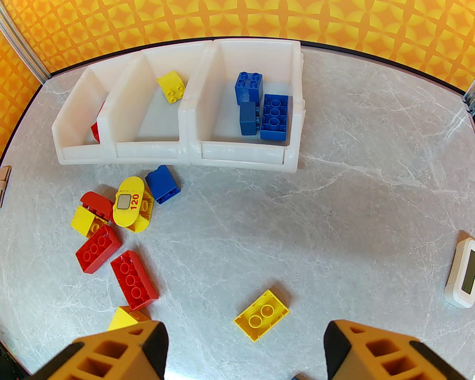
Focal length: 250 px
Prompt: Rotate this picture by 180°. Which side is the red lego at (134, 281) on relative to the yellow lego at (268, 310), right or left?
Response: right

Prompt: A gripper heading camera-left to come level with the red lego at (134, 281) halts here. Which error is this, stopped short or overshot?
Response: stopped short

